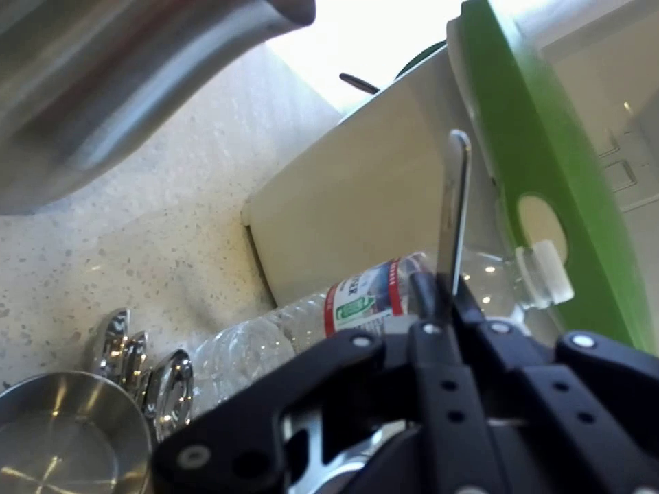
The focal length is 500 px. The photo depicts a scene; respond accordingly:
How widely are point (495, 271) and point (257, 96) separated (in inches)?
12.98

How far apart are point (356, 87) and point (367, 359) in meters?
0.790

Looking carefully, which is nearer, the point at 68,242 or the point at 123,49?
the point at 123,49

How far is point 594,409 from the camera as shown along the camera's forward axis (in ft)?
0.290

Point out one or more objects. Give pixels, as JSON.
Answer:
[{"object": "ladle", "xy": [456, 206]}, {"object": "clear plastic bottle", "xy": [283, 336]}]

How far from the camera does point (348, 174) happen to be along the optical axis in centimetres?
32.6

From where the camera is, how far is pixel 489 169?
261 mm

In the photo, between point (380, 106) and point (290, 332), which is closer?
point (290, 332)

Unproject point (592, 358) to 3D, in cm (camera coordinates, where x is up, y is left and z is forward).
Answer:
(-2.5, -5.9, 11.1)

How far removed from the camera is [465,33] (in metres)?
0.272

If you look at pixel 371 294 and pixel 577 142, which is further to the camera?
pixel 577 142

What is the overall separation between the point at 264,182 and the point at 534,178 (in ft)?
0.773

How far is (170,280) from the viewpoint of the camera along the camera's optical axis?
29.1 centimetres

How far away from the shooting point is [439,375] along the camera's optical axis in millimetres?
99

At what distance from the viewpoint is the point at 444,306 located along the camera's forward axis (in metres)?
0.140

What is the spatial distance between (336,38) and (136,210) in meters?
0.709

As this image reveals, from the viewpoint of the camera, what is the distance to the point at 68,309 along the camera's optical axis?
0.231 meters

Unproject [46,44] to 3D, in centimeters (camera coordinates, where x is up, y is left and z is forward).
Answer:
(6.5, 9.1, 16.4)
